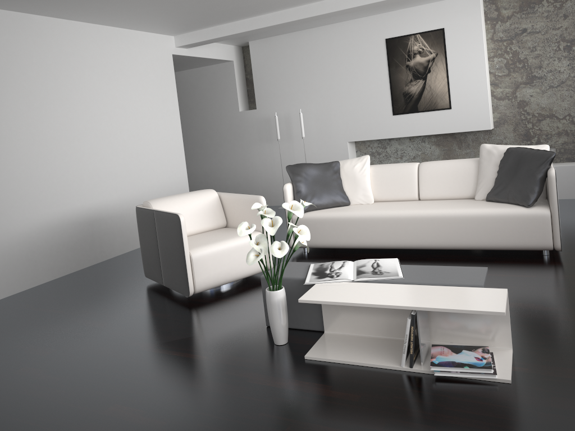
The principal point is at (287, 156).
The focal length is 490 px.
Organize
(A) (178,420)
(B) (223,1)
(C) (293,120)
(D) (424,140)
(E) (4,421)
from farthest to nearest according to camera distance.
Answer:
(C) (293,120)
(D) (424,140)
(B) (223,1)
(E) (4,421)
(A) (178,420)

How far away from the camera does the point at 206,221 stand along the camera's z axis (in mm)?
4250

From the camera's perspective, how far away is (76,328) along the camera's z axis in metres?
3.33

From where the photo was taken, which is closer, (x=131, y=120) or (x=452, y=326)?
(x=452, y=326)

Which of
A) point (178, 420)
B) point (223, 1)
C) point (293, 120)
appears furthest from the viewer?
point (293, 120)

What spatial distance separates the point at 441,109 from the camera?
6206 millimetres

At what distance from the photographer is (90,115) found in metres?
5.15

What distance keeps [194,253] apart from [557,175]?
4.35 metres

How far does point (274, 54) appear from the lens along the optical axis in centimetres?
723

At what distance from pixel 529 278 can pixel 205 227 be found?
2.51 meters

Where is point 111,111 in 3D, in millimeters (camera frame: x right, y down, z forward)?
(-1923, -484, 5401)

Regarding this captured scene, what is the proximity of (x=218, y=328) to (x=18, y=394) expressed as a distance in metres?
1.09

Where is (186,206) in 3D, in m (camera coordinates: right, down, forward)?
(-0.86, 0.43, 4.20)

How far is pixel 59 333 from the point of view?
10.7ft

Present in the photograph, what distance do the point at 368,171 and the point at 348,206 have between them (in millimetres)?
414

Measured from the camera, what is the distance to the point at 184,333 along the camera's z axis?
3050 mm

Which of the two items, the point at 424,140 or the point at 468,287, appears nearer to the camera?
the point at 468,287

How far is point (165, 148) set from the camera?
611 centimetres

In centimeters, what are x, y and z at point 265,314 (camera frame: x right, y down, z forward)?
(-13, 96, 300)

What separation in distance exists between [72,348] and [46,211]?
200 centimetres

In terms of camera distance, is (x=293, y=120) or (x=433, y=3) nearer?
(x=433, y=3)

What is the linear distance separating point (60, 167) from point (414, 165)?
341cm

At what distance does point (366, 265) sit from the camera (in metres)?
2.90
